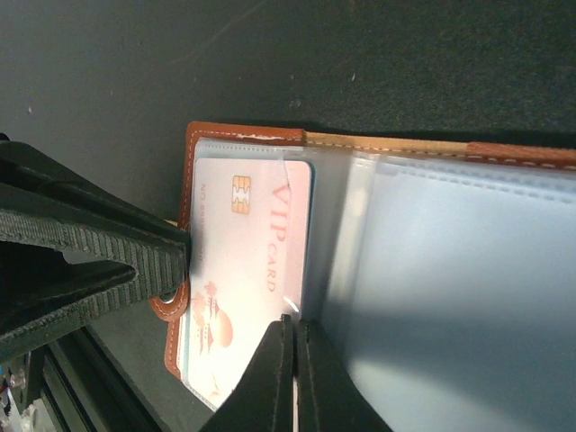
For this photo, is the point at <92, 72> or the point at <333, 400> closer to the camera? the point at <333, 400>
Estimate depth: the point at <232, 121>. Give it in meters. 0.124 meters
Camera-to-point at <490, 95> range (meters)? 0.072 meters
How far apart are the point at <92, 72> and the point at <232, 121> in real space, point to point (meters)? 0.137 meters
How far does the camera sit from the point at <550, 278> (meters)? 0.063 meters
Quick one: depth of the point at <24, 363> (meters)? 0.264 meters
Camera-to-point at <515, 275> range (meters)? 0.065 meters
